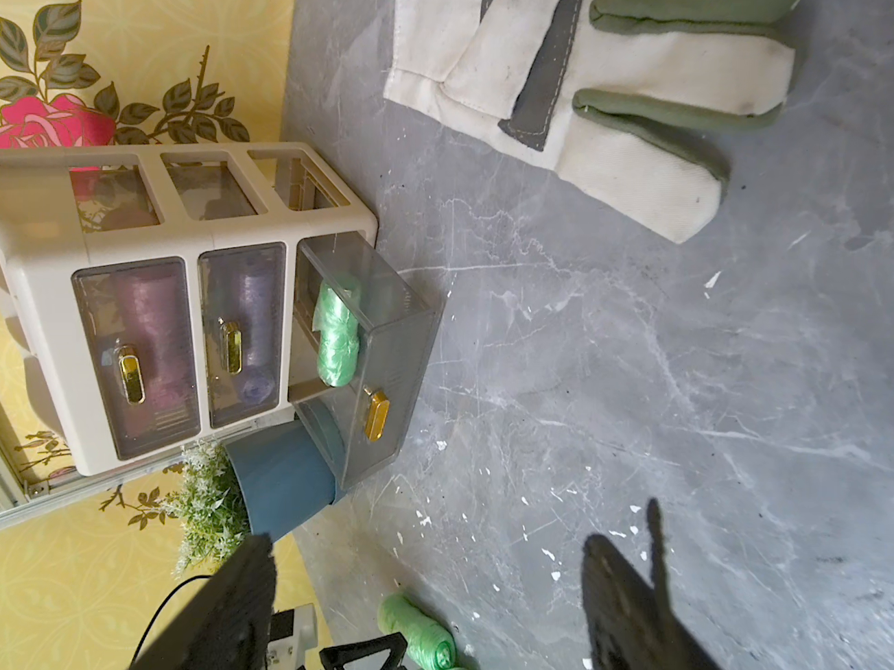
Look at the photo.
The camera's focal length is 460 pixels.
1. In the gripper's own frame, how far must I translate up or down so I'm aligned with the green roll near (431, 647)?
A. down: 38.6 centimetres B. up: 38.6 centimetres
A
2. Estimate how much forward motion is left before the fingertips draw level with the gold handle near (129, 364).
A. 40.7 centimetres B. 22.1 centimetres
B
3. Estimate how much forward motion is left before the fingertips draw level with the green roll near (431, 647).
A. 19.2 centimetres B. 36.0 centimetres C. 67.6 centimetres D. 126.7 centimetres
A
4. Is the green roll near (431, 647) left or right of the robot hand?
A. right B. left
A
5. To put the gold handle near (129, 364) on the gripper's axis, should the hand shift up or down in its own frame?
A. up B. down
B
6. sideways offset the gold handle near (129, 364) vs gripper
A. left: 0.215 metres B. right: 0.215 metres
A
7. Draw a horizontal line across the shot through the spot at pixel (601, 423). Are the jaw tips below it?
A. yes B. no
A
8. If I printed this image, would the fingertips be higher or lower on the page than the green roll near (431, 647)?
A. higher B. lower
A
